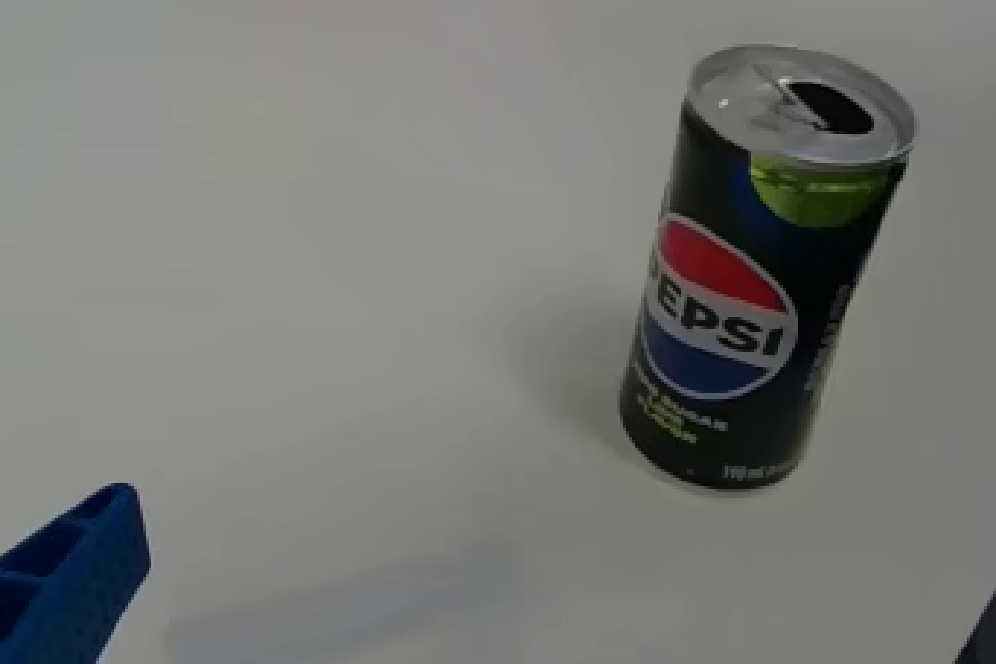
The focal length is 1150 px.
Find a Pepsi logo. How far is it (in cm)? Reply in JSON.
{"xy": [755, 278], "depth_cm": 25.4}
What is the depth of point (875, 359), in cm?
34.5
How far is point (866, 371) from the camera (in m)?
0.341
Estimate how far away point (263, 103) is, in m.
0.421
